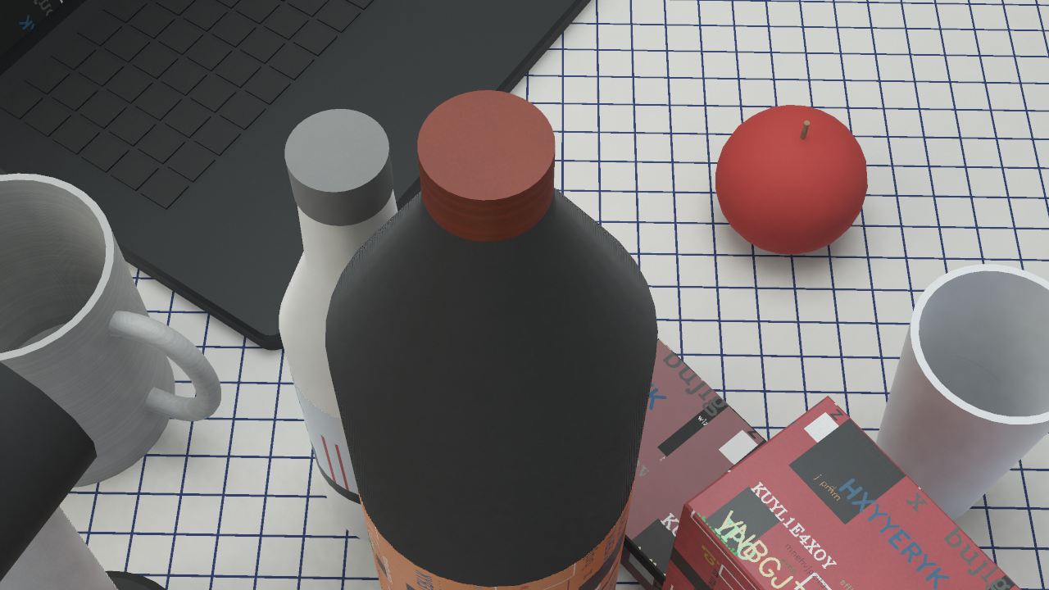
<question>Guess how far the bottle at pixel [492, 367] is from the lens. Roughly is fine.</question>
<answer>332 mm</answer>
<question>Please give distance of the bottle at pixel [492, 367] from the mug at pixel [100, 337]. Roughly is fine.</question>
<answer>249 mm</answer>
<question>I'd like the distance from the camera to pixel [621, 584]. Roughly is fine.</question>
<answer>577 mm</answer>
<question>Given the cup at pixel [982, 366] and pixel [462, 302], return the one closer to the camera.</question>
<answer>pixel [462, 302]</answer>
